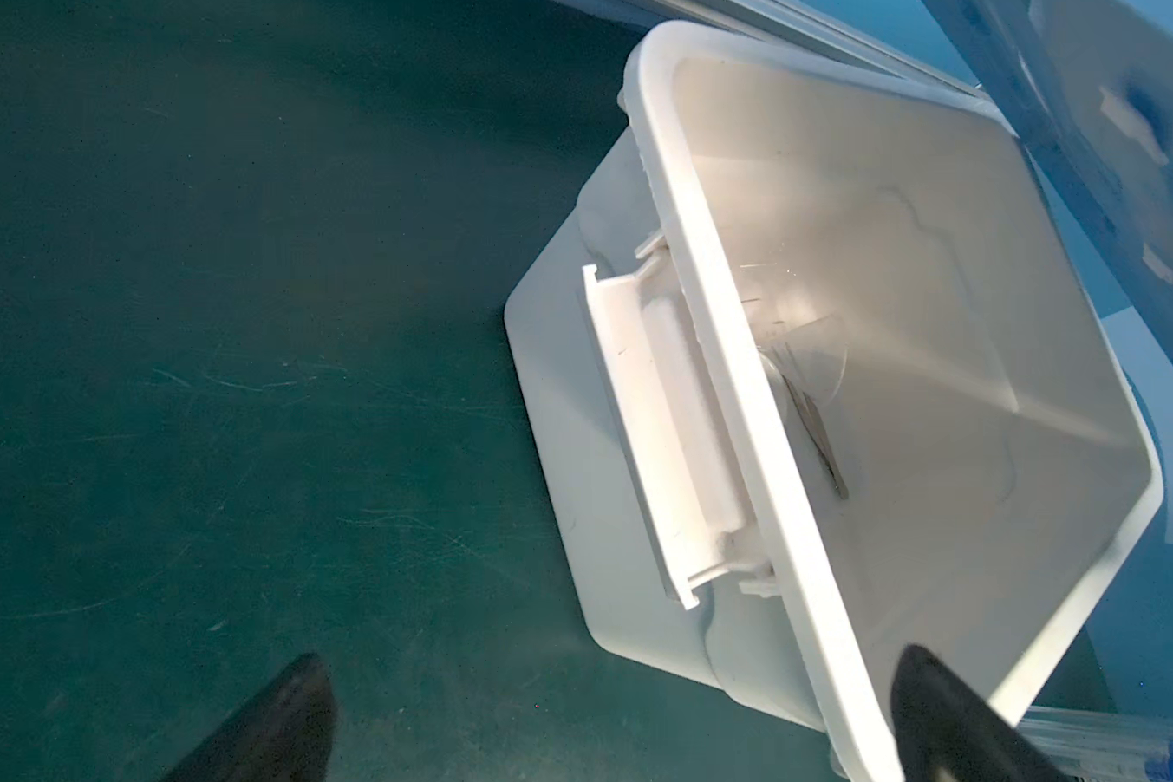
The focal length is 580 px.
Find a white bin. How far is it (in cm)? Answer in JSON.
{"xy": [844, 446], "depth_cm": 44.2}
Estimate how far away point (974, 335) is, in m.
0.39
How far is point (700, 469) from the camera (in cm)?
17.9
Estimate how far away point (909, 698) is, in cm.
8.7
